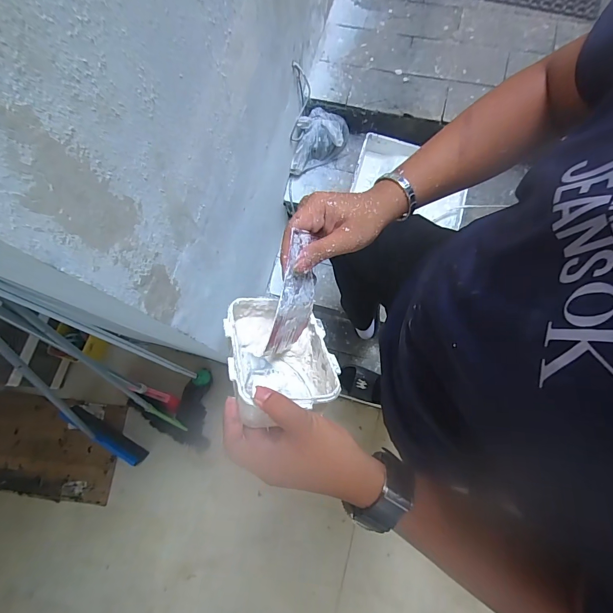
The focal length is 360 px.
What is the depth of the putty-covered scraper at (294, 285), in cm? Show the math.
Opposite edges: (307, 232), (278, 355)
Actual size ≈ 12.9 cm
Apparent size = √((307 - 278)² + (355 - 232)²) = 126 px
Depth = focal length · actual size / apparent size = 360 · 12.9 / 126 = 36.9 cm
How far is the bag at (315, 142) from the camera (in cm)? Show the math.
Opposite edges: (314, 107), (314, 168)
Actual size ≈ 19.8 cm
Apparent size = 168 - 107 = 61 px
Depth = focal length · actual size / apparent size = 360 · 19.8 / 61 = 116.9 cm
